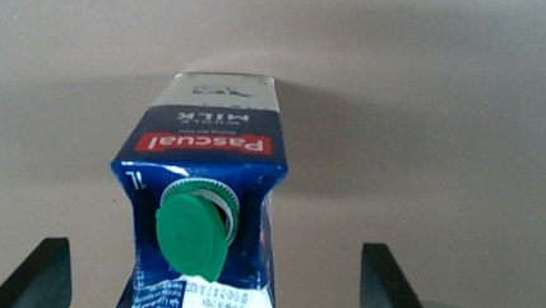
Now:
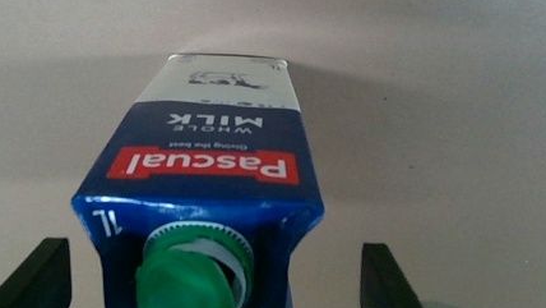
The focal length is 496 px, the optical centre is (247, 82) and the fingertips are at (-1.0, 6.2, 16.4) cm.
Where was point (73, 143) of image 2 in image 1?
[93, 149]
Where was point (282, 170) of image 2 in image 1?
[260, 146]
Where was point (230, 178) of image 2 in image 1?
[222, 151]
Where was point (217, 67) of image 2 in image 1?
[215, 82]
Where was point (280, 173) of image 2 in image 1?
[258, 148]
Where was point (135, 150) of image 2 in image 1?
[154, 134]
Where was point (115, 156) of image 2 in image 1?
[139, 138]
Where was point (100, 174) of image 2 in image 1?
[129, 148]
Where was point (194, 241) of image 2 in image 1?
[197, 190]
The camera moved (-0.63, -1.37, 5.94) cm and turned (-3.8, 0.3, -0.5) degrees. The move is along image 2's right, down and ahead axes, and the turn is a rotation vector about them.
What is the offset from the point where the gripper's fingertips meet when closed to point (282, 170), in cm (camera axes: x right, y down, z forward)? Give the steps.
Same point in image 1: (260, 146)
Lens distortion: small
Without the rotation = (260, 146) rotated by (3.8, -0.3, 0.5) degrees = (257, 113)
Disparity in y = 113 - 170 = -57 px
Pixels from centre = 113 - 82 = 31 px
Depth = (focal length · move down - pixels from centre · move ahead) / disparity = (496 · (-1.37) - 31 · 5.94) / (-57) = (-679.52 - 184.14) / (-57) = -863.66 / (-57) = 15.2 cm
Right of the camera = (x - centre x) · depth / focal length = (282 - 247) · 15.2 / 496 = 1.1 cm
Down from the camera = (y - centre y) · depth / focal length = (170 - 82) · 15.2 / 496 = 2.7 cm
Offset = (right, down, depth) - fingertips = (1.1, 2.7, 15.2) - (-1.0, 6.2, 16.4) = (2.1, -3.5, -1.2) cm
Between the fingers? no
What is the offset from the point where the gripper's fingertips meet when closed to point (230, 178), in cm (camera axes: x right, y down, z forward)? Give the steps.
Same point in image 1: (222, 151)
Lens distortion: small
Without the rotation = (222, 151) rotated by (3.8, -0.3, 0.5) degrees = (219, 118)
Disparity in y = 118 - 178 = -60 px
Pixels from centre = 118 - 82 = 36 px
Depth = (focal length · move down - pixels from centre · move ahead) / disparity = (496 · (-1.37) - 36 · 5.94) / (-60) = (-679.52 - 213.84) / (-60) = -893.36 / (-60) = 14.9 cm
Right of the camera = (x - centre x) · depth / focal length = (230 - 247) · 14.9 / 496 = -0.5 cm
Down from the camera = (y - centre y) · depth / focal length = (178 - 82) · 14.9 / 496 = 2.9 cm
Offset = (right, down, depth) - fingertips = (-0.5, 2.9, 14.9) - (-1.0, 6.2, 16.4) = (0.5, -3.3, -1.5) cm
Between the fingers? no
